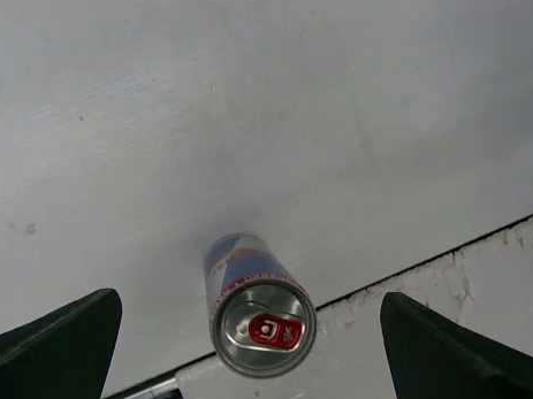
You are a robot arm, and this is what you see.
How far am I from the can, measured at the fingertips? In centimetres, please. Leave out the unit.
6.4
